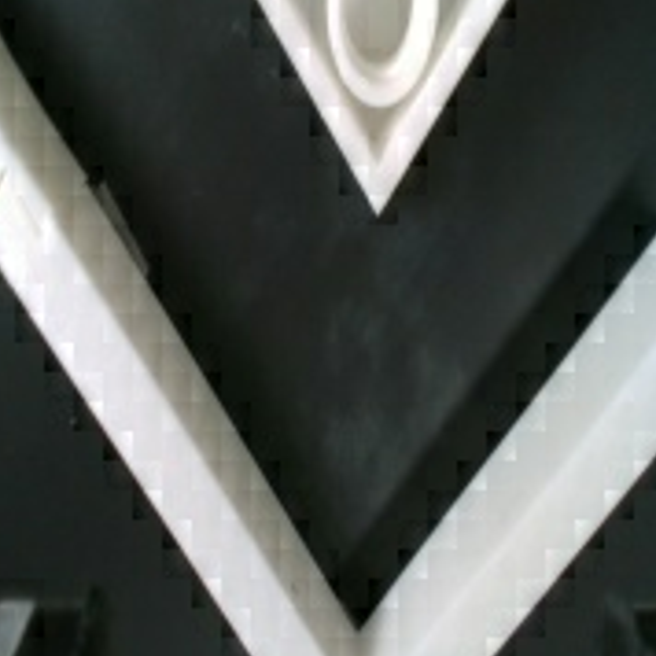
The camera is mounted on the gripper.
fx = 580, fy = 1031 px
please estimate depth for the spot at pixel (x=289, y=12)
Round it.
Maybe 17 centimetres.
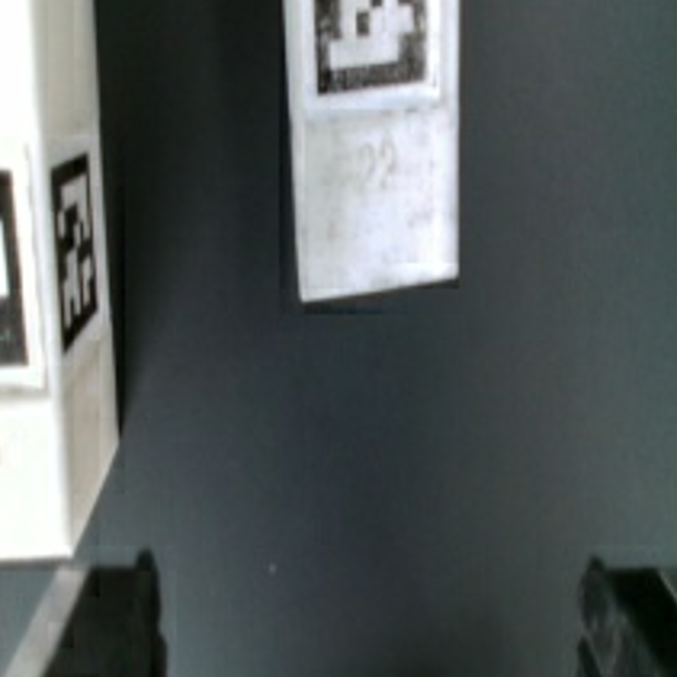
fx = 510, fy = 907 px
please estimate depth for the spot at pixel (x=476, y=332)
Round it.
Maybe 13 centimetres.
